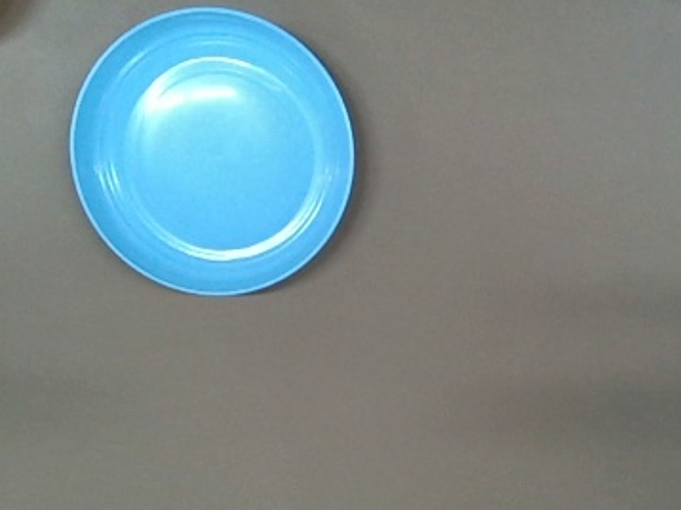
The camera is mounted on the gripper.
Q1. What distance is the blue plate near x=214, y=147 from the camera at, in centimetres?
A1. 53.3 cm.

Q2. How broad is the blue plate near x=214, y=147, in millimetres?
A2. 199 mm.

